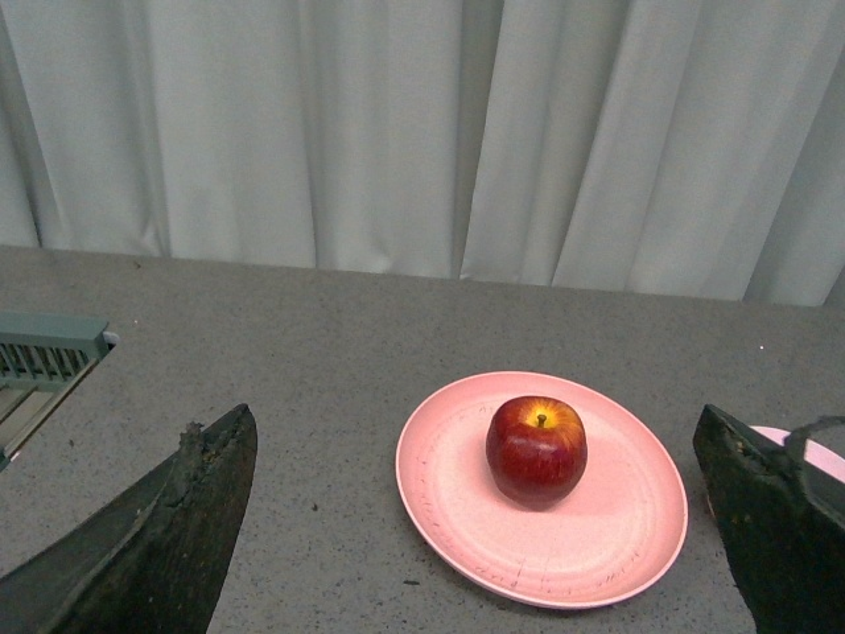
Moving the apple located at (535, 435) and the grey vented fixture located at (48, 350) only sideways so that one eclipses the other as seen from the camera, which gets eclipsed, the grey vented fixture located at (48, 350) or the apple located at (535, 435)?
the grey vented fixture
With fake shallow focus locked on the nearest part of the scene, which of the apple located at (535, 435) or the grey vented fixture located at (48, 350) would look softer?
the grey vented fixture
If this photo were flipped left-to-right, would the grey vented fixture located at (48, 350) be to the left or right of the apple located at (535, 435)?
right
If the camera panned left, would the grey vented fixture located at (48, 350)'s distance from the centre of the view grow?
no
